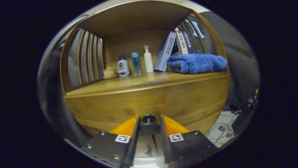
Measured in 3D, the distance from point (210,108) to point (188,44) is 0.349 m.
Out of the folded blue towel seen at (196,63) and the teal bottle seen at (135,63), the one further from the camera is the teal bottle.
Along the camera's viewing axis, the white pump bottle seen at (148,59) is 0.414 m out.
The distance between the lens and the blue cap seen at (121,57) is 0.381 m.
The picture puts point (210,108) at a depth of 0.163 m.
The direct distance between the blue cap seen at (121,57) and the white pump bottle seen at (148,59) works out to 0.154 m.
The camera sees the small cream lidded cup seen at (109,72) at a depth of 0.381 m.
